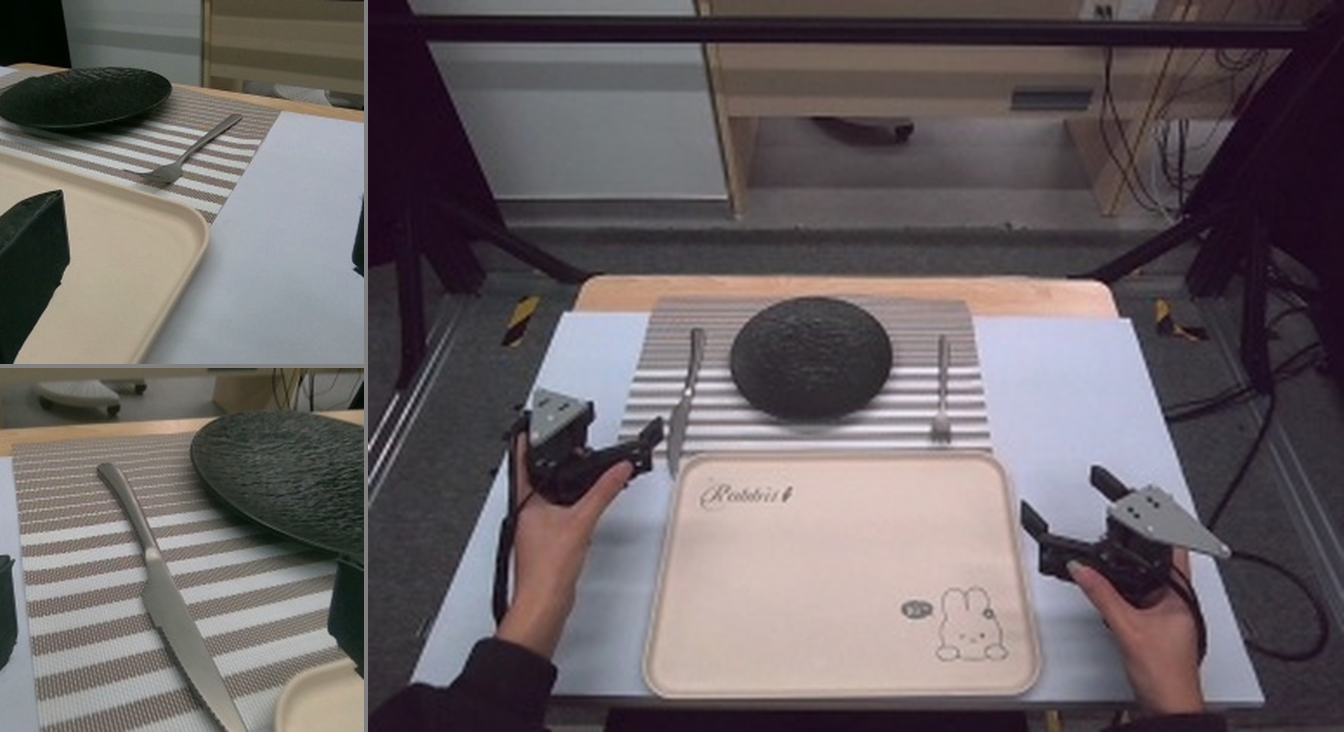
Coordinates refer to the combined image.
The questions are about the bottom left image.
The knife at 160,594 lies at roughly 20.9cm from the camera.
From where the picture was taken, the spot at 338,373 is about 163.1cm away.
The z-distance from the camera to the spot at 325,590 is 23.5cm.
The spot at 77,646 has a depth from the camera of 17.9cm.
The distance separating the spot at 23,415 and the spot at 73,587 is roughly 174.2cm.
